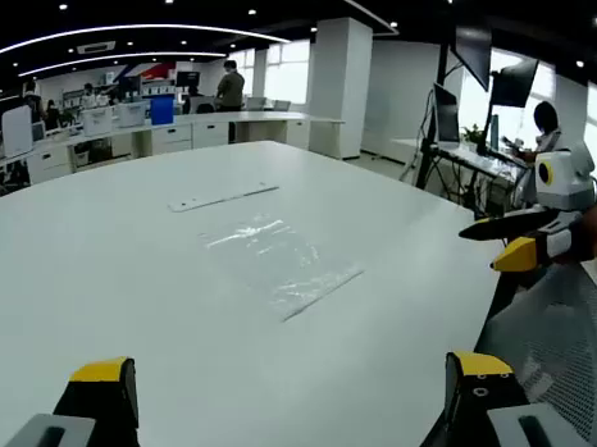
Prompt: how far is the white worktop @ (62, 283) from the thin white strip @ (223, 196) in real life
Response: 16.7 inches

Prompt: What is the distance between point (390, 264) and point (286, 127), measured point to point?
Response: 110.6 inches

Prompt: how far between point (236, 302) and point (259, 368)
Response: 4.1 inches

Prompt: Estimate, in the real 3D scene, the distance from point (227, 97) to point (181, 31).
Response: 108.5 inches

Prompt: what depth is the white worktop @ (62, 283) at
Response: 11.6 inches

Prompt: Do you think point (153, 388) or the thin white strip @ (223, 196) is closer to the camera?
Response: point (153, 388)

